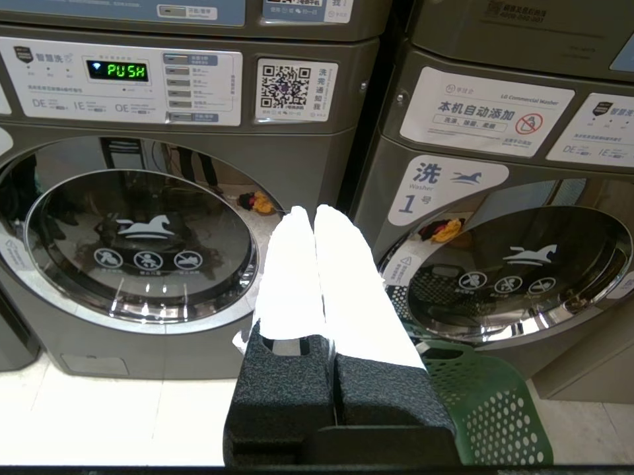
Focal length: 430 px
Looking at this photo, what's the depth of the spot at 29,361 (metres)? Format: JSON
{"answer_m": 1.103}

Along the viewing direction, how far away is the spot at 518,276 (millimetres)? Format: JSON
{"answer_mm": 877}

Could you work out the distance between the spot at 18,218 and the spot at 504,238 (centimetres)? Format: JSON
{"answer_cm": 83.5}

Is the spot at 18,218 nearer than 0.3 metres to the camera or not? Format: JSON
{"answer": false}

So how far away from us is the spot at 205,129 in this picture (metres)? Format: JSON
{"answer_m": 0.570}

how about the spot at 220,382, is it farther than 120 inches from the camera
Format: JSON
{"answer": false}

